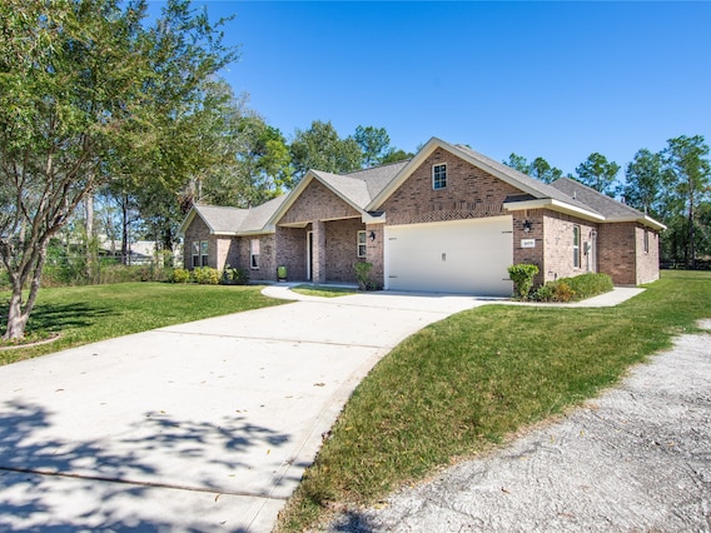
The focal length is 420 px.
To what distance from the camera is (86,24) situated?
22.0 ft

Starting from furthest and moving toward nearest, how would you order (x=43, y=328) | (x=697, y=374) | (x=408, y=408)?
1. (x=43, y=328)
2. (x=697, y=374)
3. (x=408, y=408)

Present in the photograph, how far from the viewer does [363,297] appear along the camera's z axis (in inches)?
561

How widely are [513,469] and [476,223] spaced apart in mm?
12470

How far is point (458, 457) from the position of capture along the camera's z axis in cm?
324

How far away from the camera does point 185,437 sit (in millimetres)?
3607

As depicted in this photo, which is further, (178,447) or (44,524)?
(178,447)

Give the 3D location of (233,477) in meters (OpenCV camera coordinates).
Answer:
(-0.87, 1.51, 3.00)

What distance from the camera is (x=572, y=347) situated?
254 inches

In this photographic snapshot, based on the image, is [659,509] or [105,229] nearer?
[659,509]

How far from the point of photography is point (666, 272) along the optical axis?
3371 centimetres

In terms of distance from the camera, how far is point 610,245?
18.9 m

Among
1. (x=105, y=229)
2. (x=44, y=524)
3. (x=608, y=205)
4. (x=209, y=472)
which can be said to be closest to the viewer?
(x=44, y=524)

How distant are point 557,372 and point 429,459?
111 inches

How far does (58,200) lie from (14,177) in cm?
89

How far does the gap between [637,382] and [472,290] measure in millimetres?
10132

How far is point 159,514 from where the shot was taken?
2.56 meters

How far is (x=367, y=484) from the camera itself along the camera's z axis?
9.45 feet

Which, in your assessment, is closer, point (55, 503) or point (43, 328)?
point (55, 503)

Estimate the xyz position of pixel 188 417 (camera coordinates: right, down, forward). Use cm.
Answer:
(-162, 147, 405)

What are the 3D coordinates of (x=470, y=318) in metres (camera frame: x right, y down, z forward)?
(2.53, 1.15, 9.30)

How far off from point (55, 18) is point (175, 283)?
2031cm

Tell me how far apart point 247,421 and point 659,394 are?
14.1 ft
